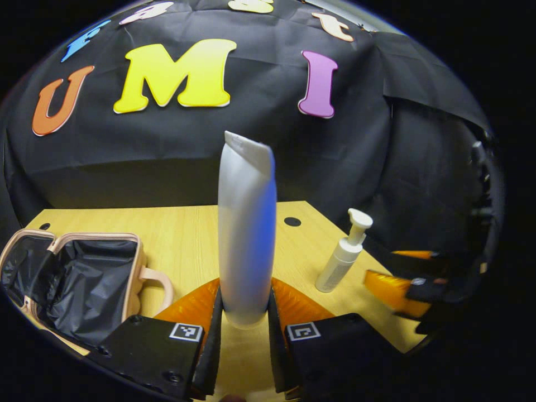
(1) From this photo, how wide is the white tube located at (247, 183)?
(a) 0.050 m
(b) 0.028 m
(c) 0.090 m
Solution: b
